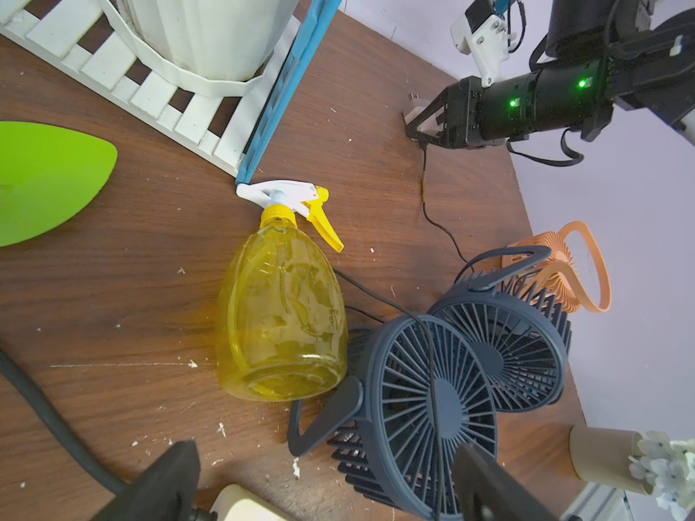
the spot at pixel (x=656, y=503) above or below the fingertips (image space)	Below
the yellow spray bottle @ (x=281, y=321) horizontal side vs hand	Left
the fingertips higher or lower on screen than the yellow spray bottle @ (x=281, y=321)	Lower
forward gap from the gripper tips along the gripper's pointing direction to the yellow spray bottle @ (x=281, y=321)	0.08 meters
